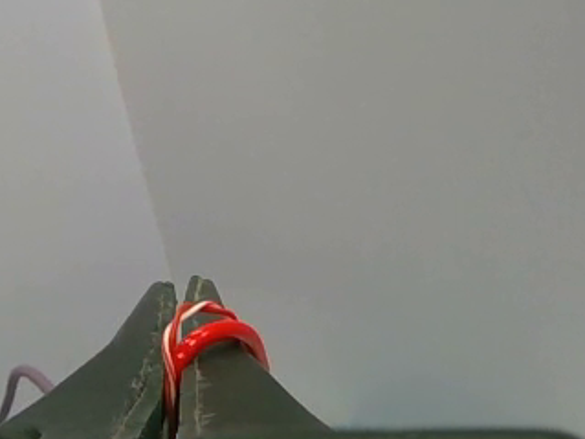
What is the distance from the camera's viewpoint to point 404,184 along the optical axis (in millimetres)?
533

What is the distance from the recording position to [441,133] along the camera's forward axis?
0.499 meters

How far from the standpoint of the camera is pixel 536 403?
53.1cm

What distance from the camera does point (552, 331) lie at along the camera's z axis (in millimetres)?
504

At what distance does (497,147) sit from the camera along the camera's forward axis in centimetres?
47.9

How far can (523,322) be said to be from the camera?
514 mm

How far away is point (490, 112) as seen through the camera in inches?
18.65

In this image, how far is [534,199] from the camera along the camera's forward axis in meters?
0.477

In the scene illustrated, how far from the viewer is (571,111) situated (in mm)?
444
